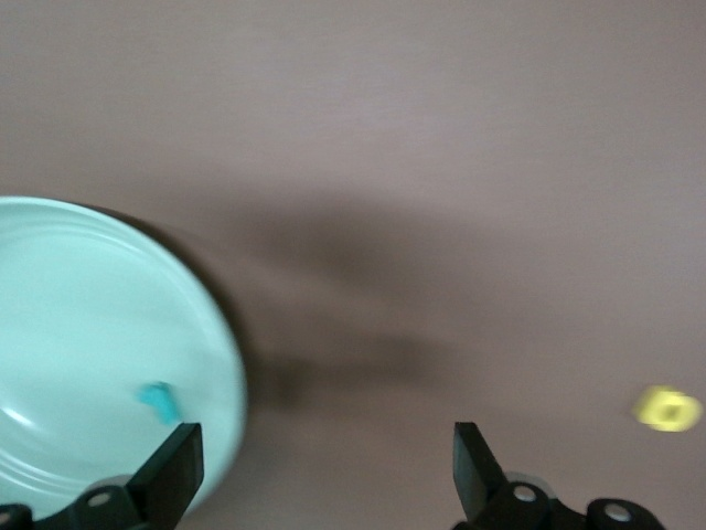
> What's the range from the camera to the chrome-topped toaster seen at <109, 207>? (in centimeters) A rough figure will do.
I don't see a chrome-topped toaster.
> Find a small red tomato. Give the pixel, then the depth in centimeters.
I don't see any small red tomato in this image.
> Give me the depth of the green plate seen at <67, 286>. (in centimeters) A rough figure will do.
It's 23 centimetres away.
